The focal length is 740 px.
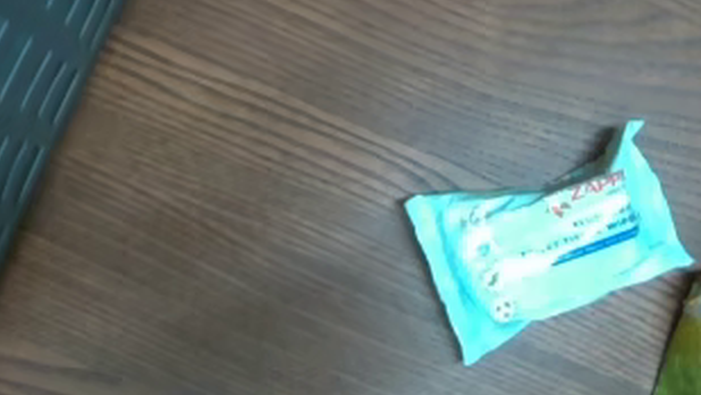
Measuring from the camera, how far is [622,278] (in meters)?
0.352

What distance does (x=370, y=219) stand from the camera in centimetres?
37.4

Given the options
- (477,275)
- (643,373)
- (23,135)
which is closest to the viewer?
(23,135)

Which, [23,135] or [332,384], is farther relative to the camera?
[332,384]

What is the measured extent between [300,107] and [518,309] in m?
0.147

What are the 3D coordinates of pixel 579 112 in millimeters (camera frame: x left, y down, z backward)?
(-120, -45, -377)

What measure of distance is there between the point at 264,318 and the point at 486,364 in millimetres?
114

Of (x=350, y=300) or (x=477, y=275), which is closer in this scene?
(x=477, y=275)

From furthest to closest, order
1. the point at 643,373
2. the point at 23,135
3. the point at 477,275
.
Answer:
the point at 643,373
the point at 477,275
the point at 23,135

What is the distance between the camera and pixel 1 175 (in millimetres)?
312

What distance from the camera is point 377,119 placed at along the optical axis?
0.377 metres

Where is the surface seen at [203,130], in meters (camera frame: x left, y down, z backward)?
(0.073, -0.033, -0.376)

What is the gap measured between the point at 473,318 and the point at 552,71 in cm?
13.5

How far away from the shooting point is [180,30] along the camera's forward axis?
1.242 ft

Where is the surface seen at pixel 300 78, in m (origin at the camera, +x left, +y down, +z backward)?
(0.024, -0.060, -0.378)

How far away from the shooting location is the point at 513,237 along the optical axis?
1.128ft

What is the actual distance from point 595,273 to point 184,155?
21.0 centimetres

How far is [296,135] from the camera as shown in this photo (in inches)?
14.82

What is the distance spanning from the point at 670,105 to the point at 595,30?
56 mm

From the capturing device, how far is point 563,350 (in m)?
0.371

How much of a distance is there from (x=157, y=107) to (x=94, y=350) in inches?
4.84

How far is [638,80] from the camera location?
0.378 metres

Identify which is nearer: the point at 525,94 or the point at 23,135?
the point at 23,135
